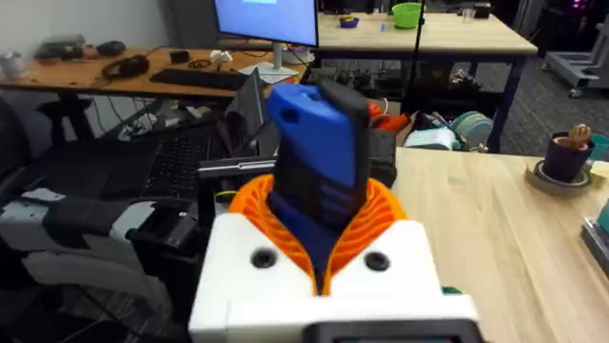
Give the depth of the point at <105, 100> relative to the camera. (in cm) about 259.6 cm
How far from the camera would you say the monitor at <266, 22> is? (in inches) about 60.2 in
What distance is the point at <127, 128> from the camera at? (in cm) about 272.0 cm
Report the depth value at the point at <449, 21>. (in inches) about 98.6 in
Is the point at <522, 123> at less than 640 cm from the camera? yes
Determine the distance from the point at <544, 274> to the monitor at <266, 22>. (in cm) about 138.4 cm
